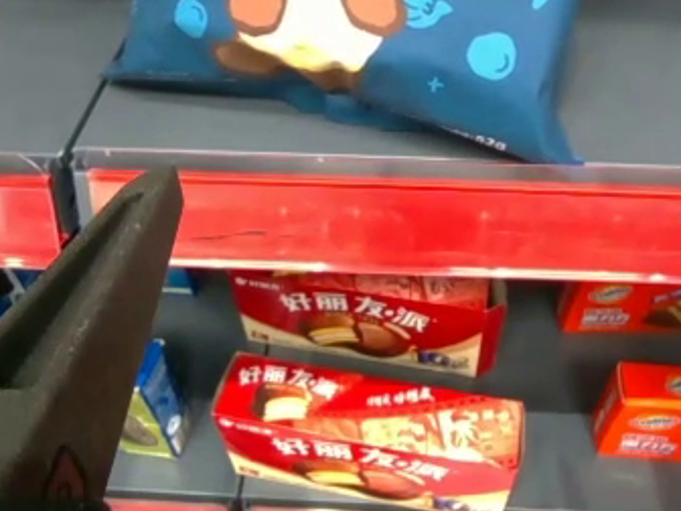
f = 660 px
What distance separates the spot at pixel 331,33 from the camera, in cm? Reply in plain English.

The spot at pixel 331,33 is at a depth of 21.3 cm.

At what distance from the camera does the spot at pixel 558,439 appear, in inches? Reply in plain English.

Relative to the camera, the spot at pixel 558,439 sits at a depth of 23.1 in.

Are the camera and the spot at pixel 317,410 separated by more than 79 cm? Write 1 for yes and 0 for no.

0

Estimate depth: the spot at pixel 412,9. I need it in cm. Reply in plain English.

Measured from the camera, the spot at pixel 412,9 is 20.6 cm away.

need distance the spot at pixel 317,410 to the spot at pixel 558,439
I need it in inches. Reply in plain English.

From the spot at pixel 317,410 to the spot at pixel 558,439 it is 9.1 in.

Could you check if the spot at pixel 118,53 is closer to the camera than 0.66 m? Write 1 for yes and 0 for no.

1

